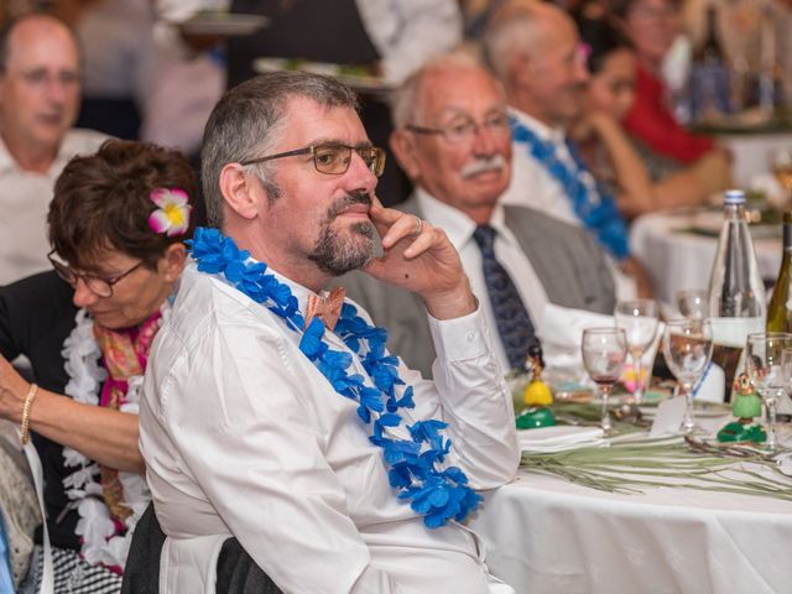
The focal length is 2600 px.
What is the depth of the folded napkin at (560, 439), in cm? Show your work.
Endpoints: (518, 443), (603, 433)
Real span ~ 15.4 cm
Span in the image = sqrt((603 - 518)**2 + (443 - 433)**2) = 86 px
Depth = focal length * real span / span in the image = 2600 * 15.4 / 86 = 465.6 cm
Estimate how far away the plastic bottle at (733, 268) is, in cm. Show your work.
Endpoints: (730, 190), (740, 347)
Real span ~ 31.5 cm
Span in the image = sqrt((740 - 730)**2 + (347 - 190)**2) = 157 px
Depth = focal length * real span / span in the image = 2600 * 31.5 / 157 = 521.7 cm
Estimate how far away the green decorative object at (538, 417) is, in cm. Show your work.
Endpoints: (515, 420), (555, 416)
Real span ~ 7.5 cm
Span in the image = sqrt((555 - 515)**2 + (420 - 416)**2) = 40 px
Depth = focal length * real span / span in the image = 2600 * 7.5 / 40 = 487.5 cm
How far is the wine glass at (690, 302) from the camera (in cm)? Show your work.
Endpoints: (677, 304), (709, 304)
Real span ~ 6.7 cm
Span in the image = 709 - 677 = 32 px
Depth = focal length * real span / span in the image = 2600 * 6.7 / 32 = 544.4 cm
